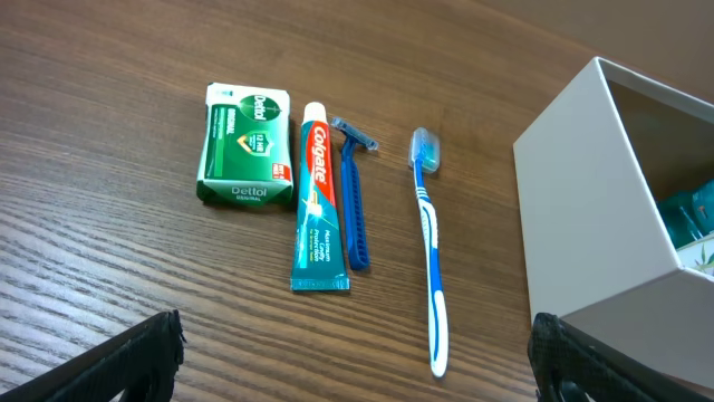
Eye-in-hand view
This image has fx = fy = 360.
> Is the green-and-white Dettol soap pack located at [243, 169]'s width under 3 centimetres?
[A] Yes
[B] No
B
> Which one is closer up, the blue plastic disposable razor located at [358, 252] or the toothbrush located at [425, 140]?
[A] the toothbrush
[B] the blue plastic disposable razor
B
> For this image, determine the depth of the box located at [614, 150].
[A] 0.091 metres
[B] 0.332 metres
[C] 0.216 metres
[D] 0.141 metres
C
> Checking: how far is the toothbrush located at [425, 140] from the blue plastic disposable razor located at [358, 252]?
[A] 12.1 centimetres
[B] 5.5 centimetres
A
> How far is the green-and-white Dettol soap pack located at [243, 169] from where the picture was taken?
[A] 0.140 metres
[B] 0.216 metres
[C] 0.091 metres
B
